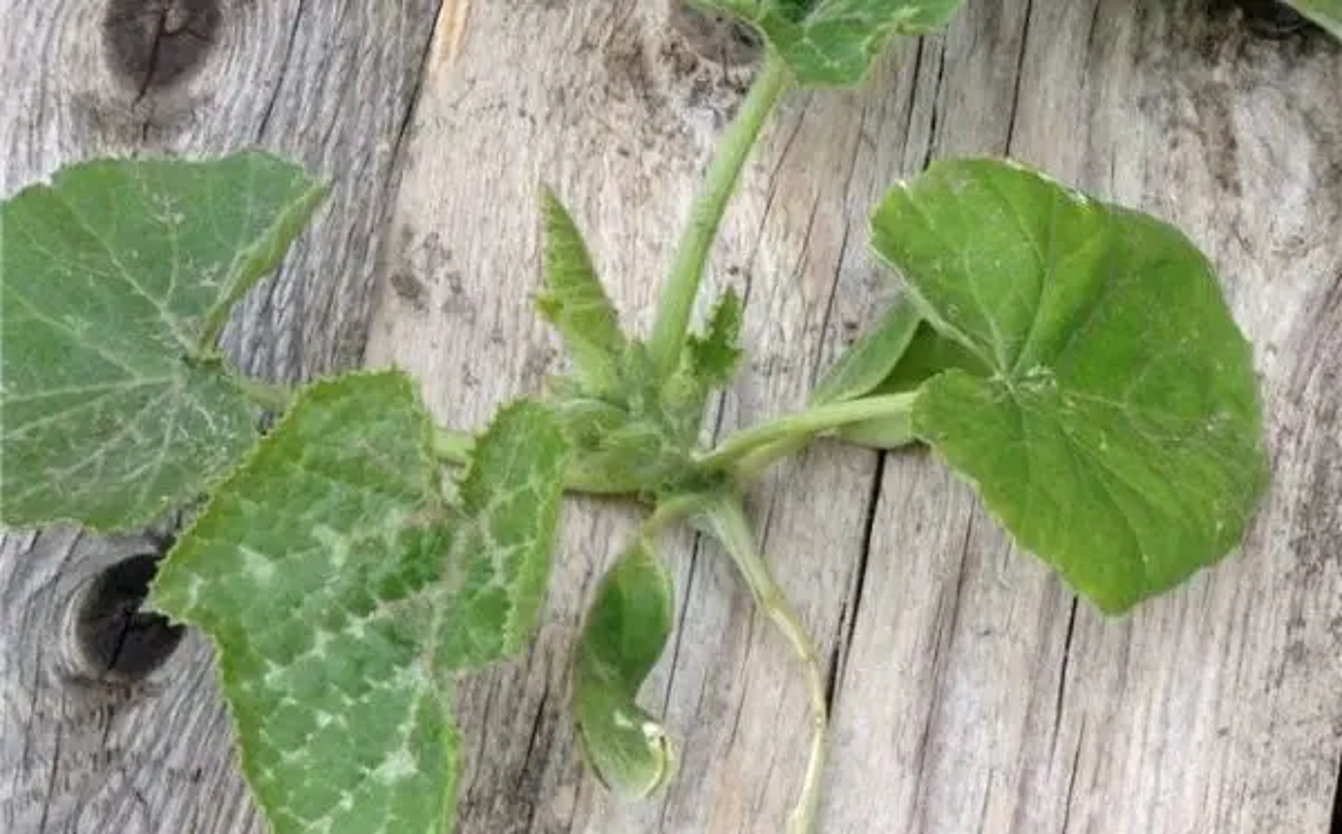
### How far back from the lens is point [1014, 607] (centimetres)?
~62 cm.

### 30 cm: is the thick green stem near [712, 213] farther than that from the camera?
Yes.

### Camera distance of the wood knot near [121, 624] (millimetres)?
~595 mm.

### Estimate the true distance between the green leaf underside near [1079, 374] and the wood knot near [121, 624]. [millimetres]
~188 mm.

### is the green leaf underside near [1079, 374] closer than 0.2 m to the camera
No.

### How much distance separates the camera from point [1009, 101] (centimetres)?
~65 cm.

